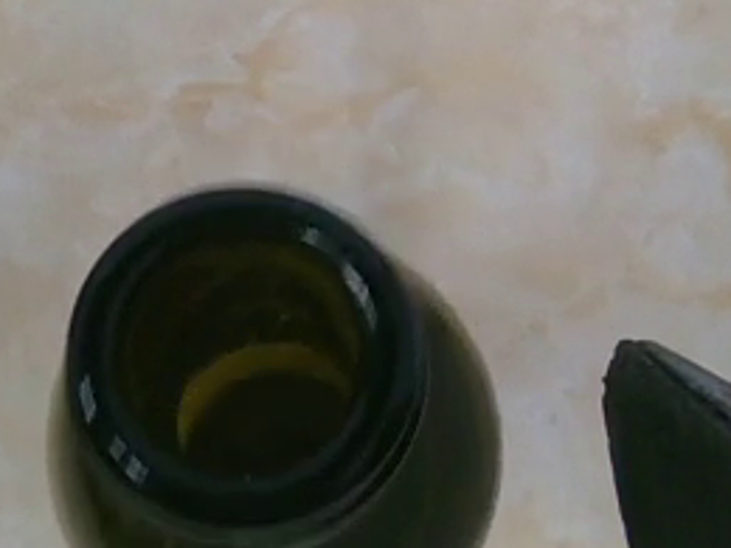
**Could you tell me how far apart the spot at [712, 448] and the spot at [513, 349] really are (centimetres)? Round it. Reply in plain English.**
The 3D distance between the spot at [712, 448] and the spot at [513, 349] comes to 27 centimetres.

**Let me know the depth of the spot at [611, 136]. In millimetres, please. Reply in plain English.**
Along the camera's viewing axis, the spot at [611, 136] is 405 millimetres out.

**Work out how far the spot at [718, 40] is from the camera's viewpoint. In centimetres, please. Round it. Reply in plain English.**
The camera sees the spot at [718, 40] at a depth of 41 centimetres.

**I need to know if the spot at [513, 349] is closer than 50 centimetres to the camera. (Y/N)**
Y

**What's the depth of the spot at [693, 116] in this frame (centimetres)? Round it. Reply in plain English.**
The distance between the lens and the spot at [693, 116] is 41 centimetres.

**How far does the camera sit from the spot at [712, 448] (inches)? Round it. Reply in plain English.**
The z-distance from the camera to the spot at [712, 448] is 5 inches.

